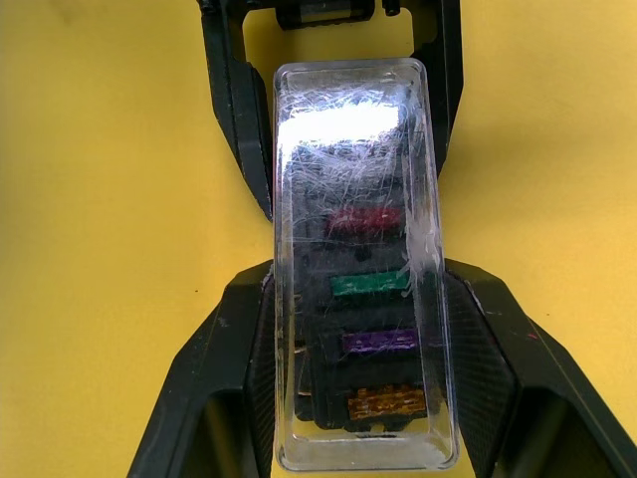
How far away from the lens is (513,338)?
0.210ft

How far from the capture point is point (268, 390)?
0.072 m

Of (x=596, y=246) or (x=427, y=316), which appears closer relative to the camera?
(x=427, y=316)

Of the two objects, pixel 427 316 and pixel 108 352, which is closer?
pixel 427 316

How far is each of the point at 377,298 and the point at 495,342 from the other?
2.9cm

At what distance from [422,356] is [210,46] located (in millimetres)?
107

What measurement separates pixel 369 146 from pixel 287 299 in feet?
0.136

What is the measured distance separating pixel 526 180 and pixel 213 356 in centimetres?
12.0

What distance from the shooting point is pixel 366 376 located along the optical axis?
86 millimetres

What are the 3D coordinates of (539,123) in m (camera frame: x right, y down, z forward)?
(0.079, -0.041, 0.138)

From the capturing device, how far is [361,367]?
0.086 meters

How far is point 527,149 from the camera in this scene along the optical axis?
135 mm

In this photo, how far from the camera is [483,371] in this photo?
0.067m

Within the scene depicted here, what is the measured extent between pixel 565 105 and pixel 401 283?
10.7 centimetres

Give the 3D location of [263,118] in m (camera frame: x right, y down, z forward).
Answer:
(-0.018, -0.038, 0.122)

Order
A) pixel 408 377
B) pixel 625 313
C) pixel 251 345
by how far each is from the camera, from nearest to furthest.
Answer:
1. pixel 251 345
2. pixel 408 377
3. pixel 625 313

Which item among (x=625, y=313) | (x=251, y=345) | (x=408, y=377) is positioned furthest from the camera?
(x=625, y=313)

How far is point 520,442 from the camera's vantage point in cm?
6.2

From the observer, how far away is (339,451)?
3.29 inches

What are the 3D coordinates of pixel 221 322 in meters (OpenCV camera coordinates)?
(-0.018, 0.015, 0.070)

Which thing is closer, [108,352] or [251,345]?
[251,345]

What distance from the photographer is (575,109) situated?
140mm

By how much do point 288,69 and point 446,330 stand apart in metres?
0.072
